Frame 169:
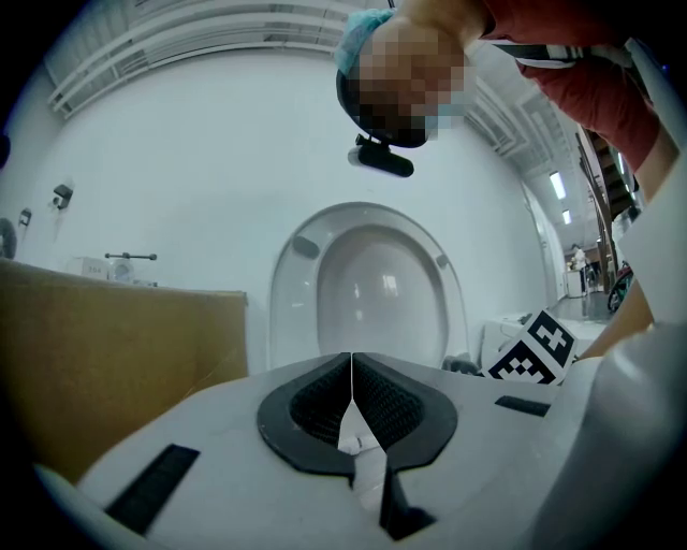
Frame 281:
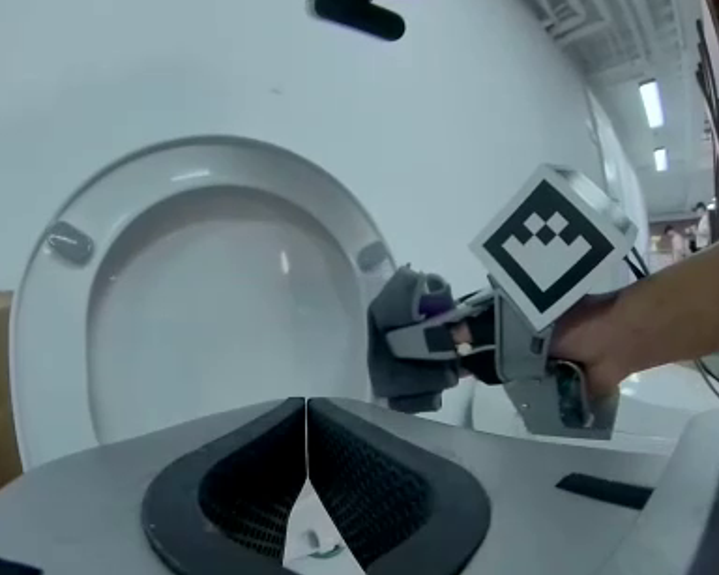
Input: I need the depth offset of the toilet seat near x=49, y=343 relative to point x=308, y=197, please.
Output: -130 mm.
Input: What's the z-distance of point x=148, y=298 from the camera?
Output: 181 mm.
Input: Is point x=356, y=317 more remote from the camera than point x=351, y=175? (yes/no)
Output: No.
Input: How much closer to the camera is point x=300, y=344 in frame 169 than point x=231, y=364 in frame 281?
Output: 33 mm.
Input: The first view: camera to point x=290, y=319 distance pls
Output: 191 mm.
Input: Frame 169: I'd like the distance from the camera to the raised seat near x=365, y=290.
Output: 252 mm.
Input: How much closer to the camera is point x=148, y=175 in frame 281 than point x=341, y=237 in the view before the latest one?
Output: 77 mm.
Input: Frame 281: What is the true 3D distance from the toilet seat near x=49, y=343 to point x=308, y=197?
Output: 247 mm.
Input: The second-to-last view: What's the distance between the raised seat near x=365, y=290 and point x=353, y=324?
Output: 56 mm.
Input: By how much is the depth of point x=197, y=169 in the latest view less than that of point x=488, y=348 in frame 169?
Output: 359 mm.
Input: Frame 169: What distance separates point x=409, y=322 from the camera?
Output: 262 mm.
